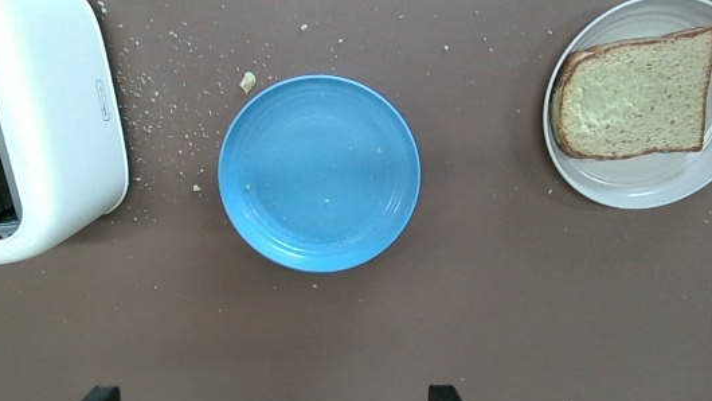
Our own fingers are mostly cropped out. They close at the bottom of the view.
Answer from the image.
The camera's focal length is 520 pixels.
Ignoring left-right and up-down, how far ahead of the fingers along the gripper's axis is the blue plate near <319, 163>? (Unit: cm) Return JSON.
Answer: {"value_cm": 36.9}
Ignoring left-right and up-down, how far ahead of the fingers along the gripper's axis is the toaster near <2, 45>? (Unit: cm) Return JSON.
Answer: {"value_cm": 20.5}
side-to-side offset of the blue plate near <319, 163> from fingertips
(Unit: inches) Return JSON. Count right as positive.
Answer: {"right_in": 0.8}
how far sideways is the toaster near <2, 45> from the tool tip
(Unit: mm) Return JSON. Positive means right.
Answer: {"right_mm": -202}
